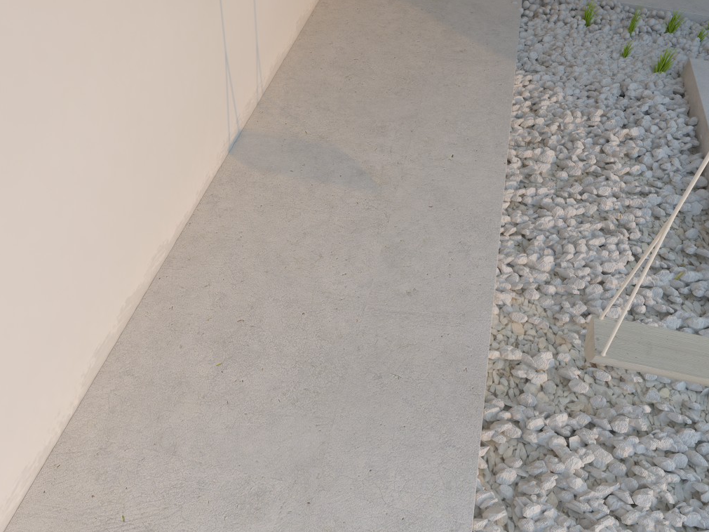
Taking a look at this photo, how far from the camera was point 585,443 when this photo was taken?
5.56 ft

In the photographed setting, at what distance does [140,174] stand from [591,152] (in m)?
1.86

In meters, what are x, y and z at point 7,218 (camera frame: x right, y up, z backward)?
(-0.69, 0.09, -1.25)

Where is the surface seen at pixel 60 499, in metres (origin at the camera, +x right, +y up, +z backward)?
(-0.71, -0.56, -1.46)

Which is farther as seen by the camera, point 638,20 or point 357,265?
point 638,20

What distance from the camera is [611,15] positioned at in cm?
353

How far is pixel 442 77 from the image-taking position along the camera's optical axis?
300 centimetres

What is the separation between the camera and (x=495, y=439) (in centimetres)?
168

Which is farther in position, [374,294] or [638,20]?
[638,20]

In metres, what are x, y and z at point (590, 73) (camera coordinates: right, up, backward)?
(1.16, 0.94, -3.14)

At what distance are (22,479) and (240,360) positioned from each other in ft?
2.04

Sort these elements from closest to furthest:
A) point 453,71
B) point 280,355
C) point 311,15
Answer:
point 280,355 → point 453,71 → point 311,15

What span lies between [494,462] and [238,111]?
166 centimetres

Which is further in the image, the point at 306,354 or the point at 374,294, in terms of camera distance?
the point at 374,294

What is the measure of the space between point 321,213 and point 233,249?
35 cm

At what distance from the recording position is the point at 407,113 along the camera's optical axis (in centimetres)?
276

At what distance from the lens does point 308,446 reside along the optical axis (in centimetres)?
160

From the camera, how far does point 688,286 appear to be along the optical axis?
2.19 meters

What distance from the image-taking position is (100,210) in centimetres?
160

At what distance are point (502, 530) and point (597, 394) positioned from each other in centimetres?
55

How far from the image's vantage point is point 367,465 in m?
1.57

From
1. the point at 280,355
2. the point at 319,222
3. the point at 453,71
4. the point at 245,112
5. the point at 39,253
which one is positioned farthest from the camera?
the point at 453,71

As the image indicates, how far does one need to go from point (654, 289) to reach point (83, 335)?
1.83 meters
